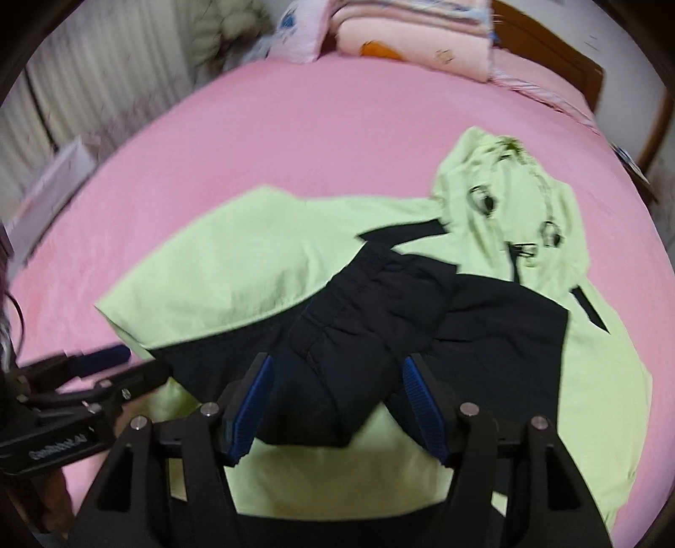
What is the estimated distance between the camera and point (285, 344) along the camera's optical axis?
0.183 metres

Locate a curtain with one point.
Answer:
[105,76]

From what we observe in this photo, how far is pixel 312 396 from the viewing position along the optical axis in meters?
0.161

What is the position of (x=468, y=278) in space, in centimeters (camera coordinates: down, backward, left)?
(-1.1, -22.0, -12.2)

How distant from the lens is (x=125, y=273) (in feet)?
0.843

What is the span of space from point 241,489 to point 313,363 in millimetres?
115

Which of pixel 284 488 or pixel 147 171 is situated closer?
pixel 284 488

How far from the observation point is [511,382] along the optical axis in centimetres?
16.9

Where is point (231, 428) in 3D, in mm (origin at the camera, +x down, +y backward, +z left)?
(43, -67, 33)

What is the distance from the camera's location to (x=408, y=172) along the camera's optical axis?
1.046 feet

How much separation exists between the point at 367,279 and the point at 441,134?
36.6cm

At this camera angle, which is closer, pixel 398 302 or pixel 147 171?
pixel 398 302

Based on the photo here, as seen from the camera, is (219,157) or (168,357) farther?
(219,157)

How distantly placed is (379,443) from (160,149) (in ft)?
2.206

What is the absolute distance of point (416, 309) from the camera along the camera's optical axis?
18.8cm

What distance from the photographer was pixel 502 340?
0.197 m

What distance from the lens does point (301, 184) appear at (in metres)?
0.312

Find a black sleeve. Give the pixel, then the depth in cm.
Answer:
[359, 320], 18.5 cm

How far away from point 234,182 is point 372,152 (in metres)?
0.207
